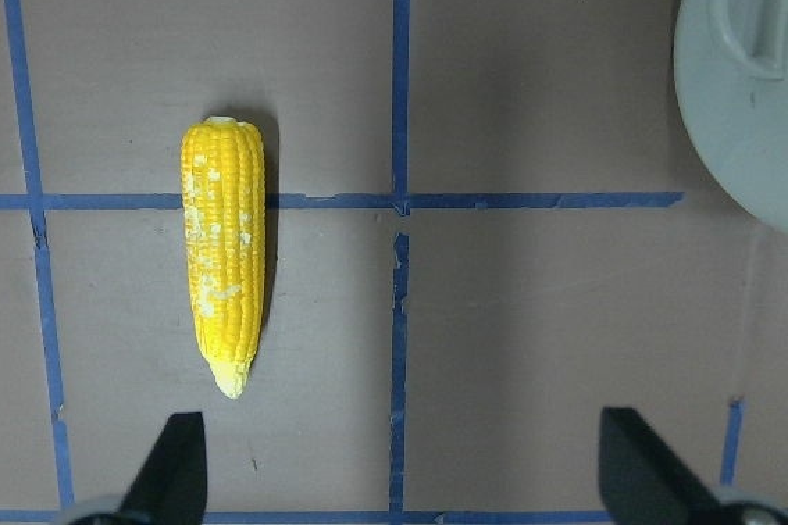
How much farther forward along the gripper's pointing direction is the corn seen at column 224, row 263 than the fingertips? 23.2 cm
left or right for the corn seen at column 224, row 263 Left
